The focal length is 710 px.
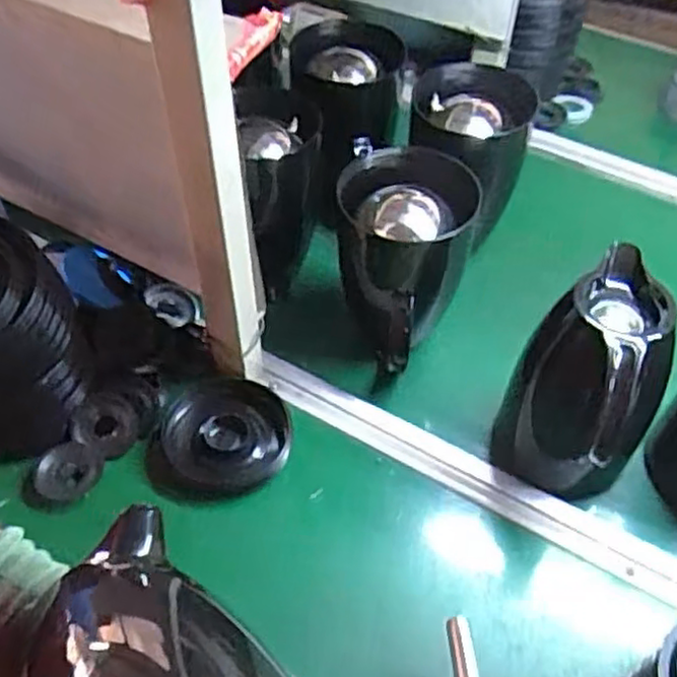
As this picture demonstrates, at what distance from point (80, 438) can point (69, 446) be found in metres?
0.012

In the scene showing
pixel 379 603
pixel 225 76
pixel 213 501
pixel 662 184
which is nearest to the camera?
pixel 225 76

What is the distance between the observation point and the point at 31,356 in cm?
61.4

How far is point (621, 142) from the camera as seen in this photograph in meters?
1.108

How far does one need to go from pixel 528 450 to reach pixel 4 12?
58.8cm

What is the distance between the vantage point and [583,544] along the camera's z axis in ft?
2.045

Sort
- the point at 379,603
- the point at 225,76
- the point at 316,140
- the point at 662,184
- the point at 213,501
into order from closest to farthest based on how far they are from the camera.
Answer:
the point at 225,76
the point at 379,603
the point at 213,501
the point at 316,140
the point at 662,184

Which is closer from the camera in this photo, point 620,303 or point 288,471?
point 620,303

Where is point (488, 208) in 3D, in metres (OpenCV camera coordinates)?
(0.166, -0.140, 0.809)

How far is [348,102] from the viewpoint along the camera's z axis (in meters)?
0.773

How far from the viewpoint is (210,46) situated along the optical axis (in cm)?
50.3

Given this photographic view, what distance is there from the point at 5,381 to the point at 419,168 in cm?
41.3

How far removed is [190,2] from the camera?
478 millimetres

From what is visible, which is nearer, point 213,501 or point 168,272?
point 213,501

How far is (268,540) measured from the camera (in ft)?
2.046

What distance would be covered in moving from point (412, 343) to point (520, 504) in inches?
7.93

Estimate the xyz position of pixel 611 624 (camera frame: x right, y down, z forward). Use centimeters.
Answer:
(22.7, 23.9, 57.0)

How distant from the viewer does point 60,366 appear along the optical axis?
25.63 inches

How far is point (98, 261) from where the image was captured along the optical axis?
31.46 inches

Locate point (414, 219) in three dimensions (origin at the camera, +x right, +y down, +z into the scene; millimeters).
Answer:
(70, -106, 672)

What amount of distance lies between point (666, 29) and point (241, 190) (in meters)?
1.279

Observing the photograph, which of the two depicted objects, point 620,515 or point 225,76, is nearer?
point 225,76

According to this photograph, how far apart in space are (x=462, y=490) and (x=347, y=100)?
0.419 metres
